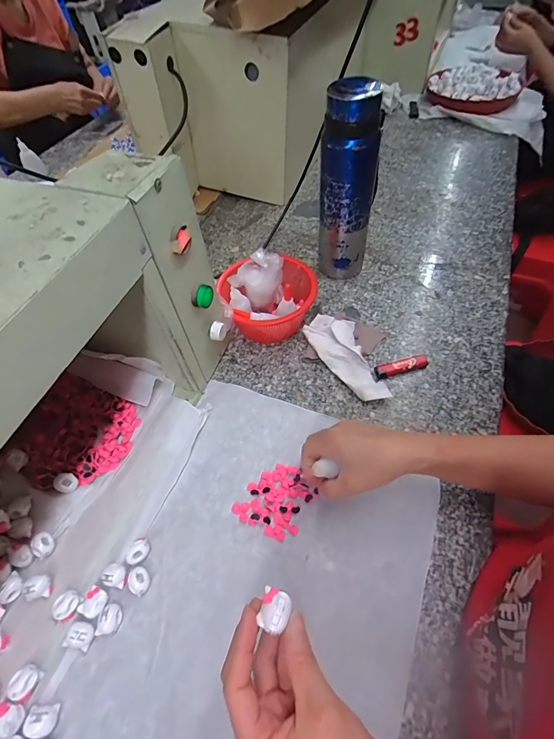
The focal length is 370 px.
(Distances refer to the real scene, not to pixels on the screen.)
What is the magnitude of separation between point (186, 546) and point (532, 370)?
28.59 inches

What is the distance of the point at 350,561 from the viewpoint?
39.1 centimetres

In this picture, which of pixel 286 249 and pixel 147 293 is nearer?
pixel 147 293

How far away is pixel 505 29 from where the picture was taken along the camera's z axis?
3.250 ft

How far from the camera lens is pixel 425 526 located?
409mm

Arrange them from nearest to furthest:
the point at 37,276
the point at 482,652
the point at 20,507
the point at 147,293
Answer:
1. the point at 37,276
2. the point at 482,652
3. the point at 147,293
4. the point at 20,507

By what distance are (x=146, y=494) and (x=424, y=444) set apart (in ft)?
1.043

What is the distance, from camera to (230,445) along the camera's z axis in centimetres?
48.3

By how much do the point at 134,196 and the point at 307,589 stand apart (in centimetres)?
41.0

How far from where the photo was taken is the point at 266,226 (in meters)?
0.762

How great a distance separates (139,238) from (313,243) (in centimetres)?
44.5

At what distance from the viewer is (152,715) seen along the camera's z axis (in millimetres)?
334

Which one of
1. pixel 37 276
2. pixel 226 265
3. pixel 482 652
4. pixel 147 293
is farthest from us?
pixel 226 265

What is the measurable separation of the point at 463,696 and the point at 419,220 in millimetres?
714

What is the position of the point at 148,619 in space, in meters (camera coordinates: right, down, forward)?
(-0.131, 0.256, 0.377)

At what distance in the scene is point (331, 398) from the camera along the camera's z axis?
0.515 meters

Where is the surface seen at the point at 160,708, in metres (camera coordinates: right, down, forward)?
(-0.107, 0.309, 0.337)

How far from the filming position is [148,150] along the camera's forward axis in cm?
71.2

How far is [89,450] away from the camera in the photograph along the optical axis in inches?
18.18

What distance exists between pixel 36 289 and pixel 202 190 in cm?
68.6

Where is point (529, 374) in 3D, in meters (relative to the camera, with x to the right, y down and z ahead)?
(0.504, 0.011, 0.736)

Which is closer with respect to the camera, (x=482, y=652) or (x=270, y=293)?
(x=482, y=652)
